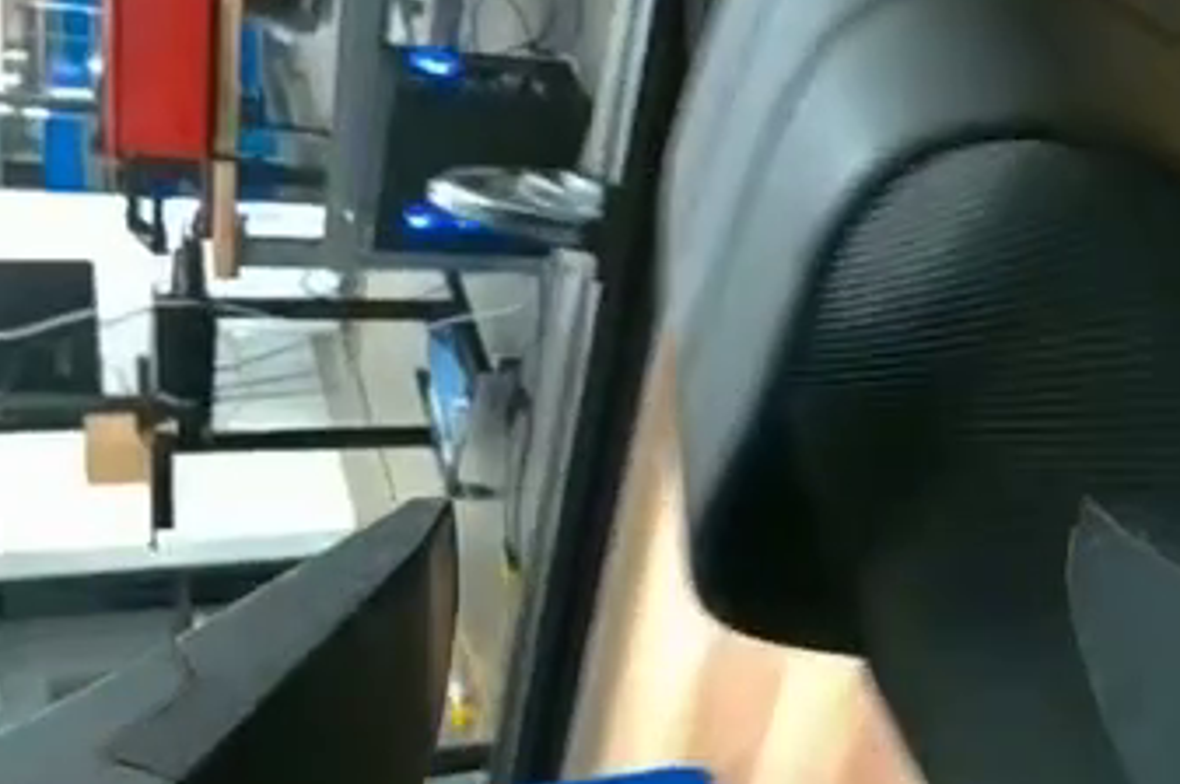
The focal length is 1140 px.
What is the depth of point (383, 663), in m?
0.085
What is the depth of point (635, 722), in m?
0.315
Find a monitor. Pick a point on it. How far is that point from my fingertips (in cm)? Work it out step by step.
Where the fingertips would meet: pixel (784, 542), depth ≈ 10.9 cm
Monitor: pixel (19, 348), depth ≈ 273.6 cm
Ahead = object depth - fingertip depth = 273.6 - 10.9 = 262.7 cm
Right of the fingertips ≈ -159.8 cm
Down from the fingertips ≈ -2.0 cm
Distance = √(ahead² + right² + down²) = √(262.7² + (-159.8)² + (-2.0)²) = 307.5 cm
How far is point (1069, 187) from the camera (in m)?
0.105
